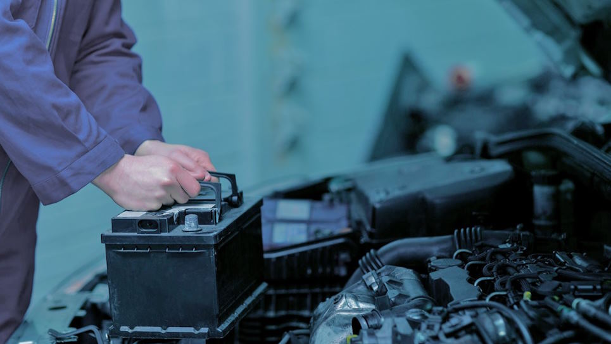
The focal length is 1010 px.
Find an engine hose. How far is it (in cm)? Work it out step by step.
Pixel: (423, 250)
Opposite edges: (346, 283), (510, 231)
Apparent size = sqrt((510 - 346)**2 + (283 - 231)**2) = 172 px
Real size ~ 31.0 cm
Depth = focal length * real size / apparent size = 1010 * 31.0 / 172 = 182.0 cm
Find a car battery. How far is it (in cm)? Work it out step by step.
Pixel: (185, 266)
Opposite edges: (112, 315), (260, 216)
Apparent size = sqrt((260 - 112)**2 + (315 - 216)**2) = 178 px
Real size ~ 28.4 cm
Depth = focal length * real size / apparent size = 1010 * 28.4 / 178 = 161.1 cm
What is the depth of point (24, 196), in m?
1.79
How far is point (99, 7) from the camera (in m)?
1.90
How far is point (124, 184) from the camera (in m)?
1.64
